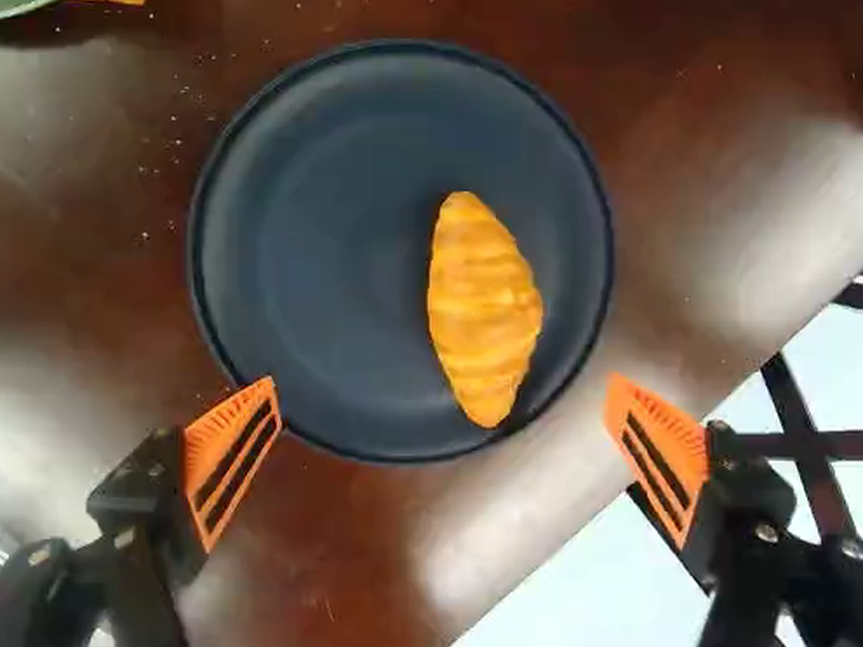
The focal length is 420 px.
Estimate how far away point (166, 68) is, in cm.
23.6
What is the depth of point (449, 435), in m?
0.282
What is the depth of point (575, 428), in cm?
30.0
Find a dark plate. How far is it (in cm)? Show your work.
Pixel: (305, 220)
Edges: (187, 252), (611, 252)
Size in the image = 611 − 187 = 424 px
Actual size ≈ 25.6 cm
Distance = focal length × actual size ÷ size in the image = 420 × 25.6 ÷ 424 = 25.4 cm
